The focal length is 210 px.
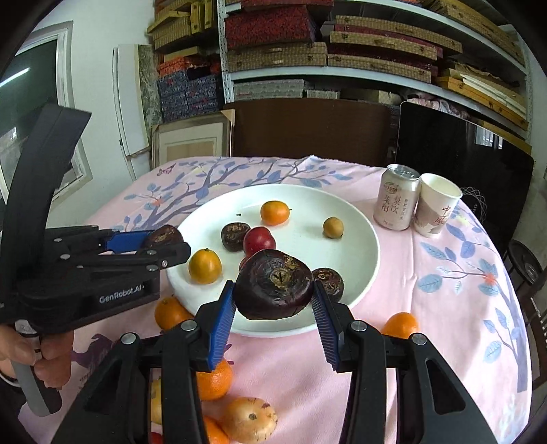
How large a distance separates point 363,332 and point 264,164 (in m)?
0.473

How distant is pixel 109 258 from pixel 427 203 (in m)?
0.355

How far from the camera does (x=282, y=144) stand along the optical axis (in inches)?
41.27

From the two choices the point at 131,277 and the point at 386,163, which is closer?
the point at 131,277

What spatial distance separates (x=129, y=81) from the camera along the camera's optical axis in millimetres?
867

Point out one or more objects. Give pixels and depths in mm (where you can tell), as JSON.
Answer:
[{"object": "paper cup", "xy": [438, 205], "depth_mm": 230}, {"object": "pale yellowish fruit", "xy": [250, 424]}, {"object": "drink can", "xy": [397, 196], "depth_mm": 260}]

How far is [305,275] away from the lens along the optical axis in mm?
119

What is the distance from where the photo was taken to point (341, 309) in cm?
8.7

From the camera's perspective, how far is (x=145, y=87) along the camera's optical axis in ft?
3.294

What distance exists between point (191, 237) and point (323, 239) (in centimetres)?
18.0

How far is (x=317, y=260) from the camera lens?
25.2 cm

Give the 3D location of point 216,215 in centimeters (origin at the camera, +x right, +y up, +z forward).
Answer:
(-9.0, 2.7, 31.8)

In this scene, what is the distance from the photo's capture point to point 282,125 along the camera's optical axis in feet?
3.269

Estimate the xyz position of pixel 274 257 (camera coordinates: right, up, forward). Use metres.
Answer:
(0.000, -0.014, 0.124)

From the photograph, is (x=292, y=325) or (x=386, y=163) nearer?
(x=292, y=325)

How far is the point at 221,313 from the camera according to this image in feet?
0.284

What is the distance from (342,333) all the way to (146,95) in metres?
1.693

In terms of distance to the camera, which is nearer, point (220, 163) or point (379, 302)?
point (379, 302)
